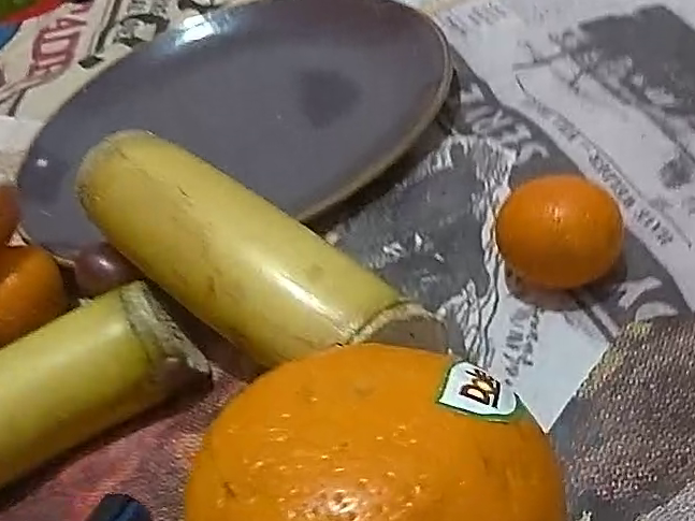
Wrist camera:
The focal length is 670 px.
The side of the image the small mandarin must move toward to reach the empty purple plate @ (272, 95) is the left.
Vertical direction in the photo, the empty purple plate @ (272, 95) to the small mandarin: down.
the depth move for the empty purple plate @ (272, 95) to reach the small mandarin, relative to the camera, is closer
